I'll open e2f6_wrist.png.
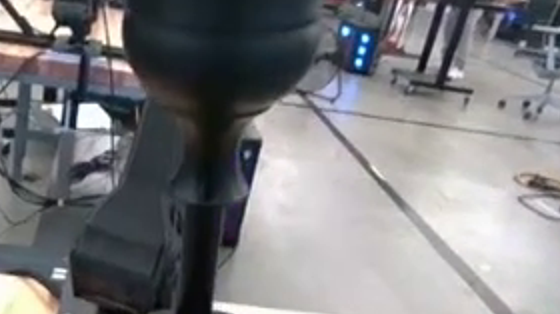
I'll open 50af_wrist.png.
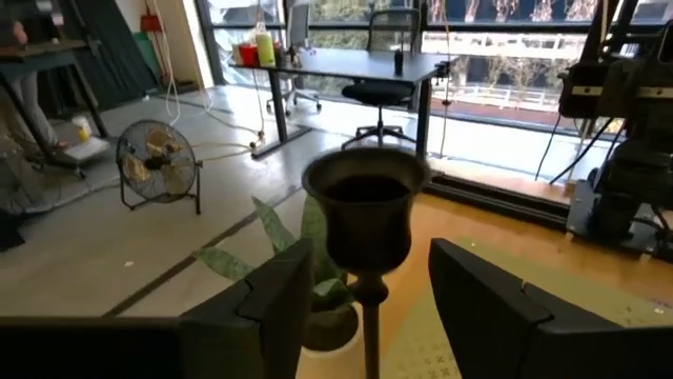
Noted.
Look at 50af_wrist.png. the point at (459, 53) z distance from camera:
3.32 m
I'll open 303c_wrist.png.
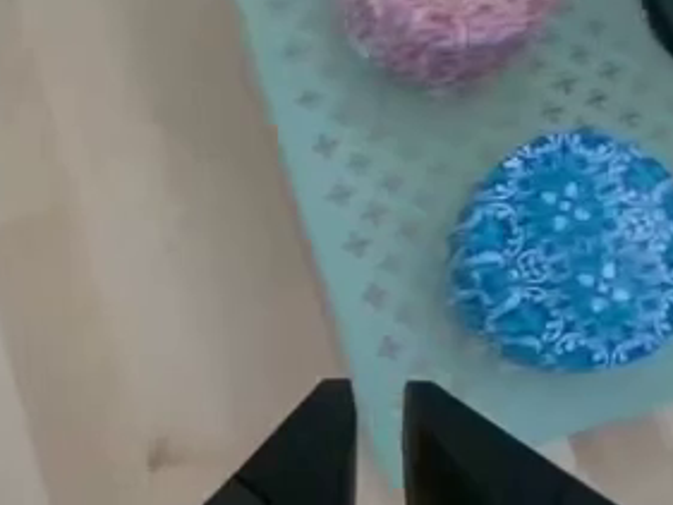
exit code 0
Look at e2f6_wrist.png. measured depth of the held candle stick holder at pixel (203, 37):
0.08 m
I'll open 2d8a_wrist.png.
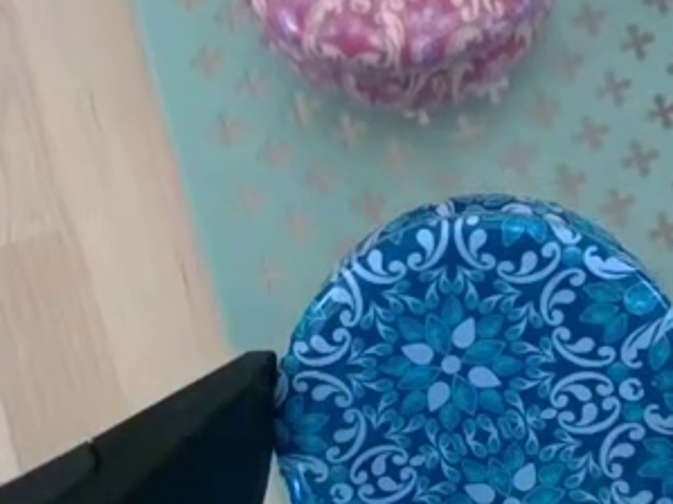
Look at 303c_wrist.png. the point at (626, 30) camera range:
0.26 m
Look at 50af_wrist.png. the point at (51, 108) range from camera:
3.41 m
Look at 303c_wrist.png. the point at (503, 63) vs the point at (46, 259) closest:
the point at (503, 63)
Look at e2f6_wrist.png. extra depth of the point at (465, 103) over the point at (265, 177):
2.29 m
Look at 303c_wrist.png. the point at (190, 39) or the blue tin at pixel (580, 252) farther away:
the point at (190, 39)
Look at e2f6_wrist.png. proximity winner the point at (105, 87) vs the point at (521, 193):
the point at (105, 87)
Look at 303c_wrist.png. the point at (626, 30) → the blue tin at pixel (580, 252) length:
0.10 m
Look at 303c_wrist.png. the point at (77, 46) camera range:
0.38 m
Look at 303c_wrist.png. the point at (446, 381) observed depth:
0.22 m
